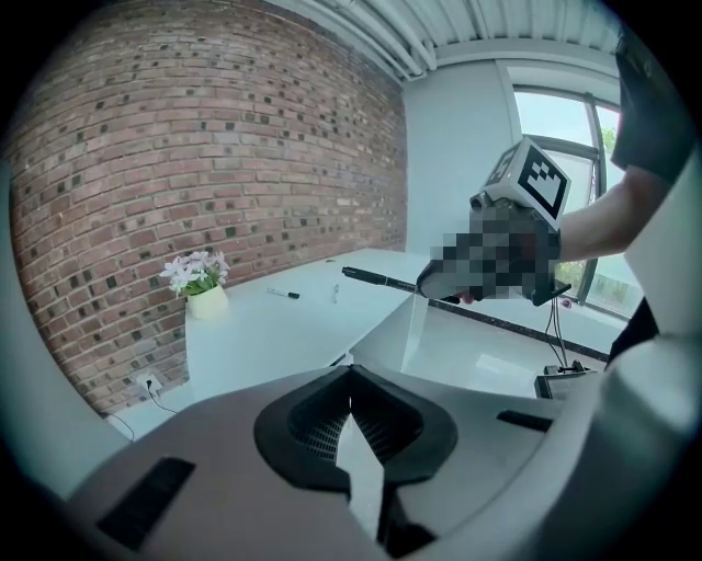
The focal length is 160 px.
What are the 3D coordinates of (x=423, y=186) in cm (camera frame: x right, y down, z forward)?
(78.9, -103.1, 155.2)

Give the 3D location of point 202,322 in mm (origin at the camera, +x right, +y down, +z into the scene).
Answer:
(-443, 121, 394)

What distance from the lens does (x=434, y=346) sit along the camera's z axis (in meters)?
1.26

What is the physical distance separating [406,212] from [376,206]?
0.60m

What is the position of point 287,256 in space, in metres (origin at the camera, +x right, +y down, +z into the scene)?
(-0.339, -0.140, 0.864)

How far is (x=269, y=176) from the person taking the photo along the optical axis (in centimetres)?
67.5

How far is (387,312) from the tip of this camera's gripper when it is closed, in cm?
36.2

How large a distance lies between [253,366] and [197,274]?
1.044 feet

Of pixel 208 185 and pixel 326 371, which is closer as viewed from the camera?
pixel 326 371

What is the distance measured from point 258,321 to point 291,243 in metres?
0.55

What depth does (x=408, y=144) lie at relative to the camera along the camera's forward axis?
1.46 meters

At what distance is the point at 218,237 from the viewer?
1.931 feet

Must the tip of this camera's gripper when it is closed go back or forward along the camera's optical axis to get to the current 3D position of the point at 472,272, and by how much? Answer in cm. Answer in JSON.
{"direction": "forward", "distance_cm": 2.9}

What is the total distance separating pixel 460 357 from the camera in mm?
1120

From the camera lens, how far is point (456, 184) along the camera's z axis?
4.399ft

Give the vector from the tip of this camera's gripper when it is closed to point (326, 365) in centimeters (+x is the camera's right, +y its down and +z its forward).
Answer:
(-5.3, 10.4, 18.3)

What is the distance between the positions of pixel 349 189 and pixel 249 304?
0.97m

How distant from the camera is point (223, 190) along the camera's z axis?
21.53 inches

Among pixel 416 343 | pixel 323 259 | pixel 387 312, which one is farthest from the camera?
pixel 416 343

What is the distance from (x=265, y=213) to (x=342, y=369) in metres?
0.83

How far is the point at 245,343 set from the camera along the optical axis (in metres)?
0.33

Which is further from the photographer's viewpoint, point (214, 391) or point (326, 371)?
point (214, 391)

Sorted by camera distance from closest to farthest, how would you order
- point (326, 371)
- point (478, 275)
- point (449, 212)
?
point (326, 371) → point (478, 275) → point (449, 212)

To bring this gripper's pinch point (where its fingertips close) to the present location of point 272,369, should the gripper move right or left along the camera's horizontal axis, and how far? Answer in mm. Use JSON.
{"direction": "left", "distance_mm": 154}

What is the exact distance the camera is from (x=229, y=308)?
18.73 inches

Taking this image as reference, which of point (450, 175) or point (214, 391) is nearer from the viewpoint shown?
point (214, 391)

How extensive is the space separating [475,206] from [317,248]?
0.92m
